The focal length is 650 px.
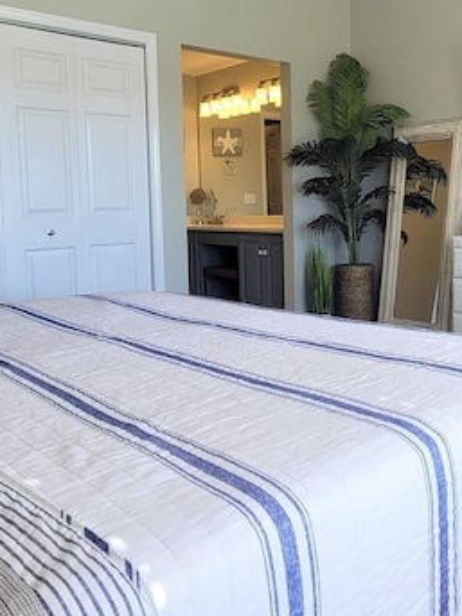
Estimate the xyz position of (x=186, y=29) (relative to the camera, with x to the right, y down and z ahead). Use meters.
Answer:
(-0.28, -1.82, 4.20)

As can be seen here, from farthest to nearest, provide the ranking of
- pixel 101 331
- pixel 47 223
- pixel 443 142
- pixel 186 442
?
pixel 443 142 > pixel 47 223 > pixel 101 331 > pixel 186 442

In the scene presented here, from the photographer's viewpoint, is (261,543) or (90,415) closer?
(261,543)

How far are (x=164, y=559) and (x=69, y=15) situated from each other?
365 centimetres

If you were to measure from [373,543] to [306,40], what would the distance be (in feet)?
15.3

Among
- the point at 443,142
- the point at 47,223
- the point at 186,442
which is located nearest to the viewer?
the point at 186,442

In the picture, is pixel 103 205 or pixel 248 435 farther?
pixel 103 205

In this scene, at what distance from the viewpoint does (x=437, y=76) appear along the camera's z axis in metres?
4.67

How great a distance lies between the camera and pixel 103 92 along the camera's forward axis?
13.0 ft

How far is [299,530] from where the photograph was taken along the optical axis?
32.4 inches

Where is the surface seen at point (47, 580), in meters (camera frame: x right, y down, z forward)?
(-0.18, 0.27, 0.69)

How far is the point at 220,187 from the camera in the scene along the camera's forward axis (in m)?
6.47

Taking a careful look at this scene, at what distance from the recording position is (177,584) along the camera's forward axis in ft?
2.33

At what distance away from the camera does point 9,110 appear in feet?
11.8

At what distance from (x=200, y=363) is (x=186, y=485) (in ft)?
2.18

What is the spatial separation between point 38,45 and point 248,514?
352cm

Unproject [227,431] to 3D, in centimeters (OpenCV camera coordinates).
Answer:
(0, 20, 108)

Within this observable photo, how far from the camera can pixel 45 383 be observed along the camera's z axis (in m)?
1.44

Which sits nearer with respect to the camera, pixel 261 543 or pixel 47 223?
pixel 261 543

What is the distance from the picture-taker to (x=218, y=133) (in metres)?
6.40

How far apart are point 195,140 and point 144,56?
2.62 m

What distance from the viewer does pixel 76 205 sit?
392 centimetres

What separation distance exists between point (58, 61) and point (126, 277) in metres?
1.33
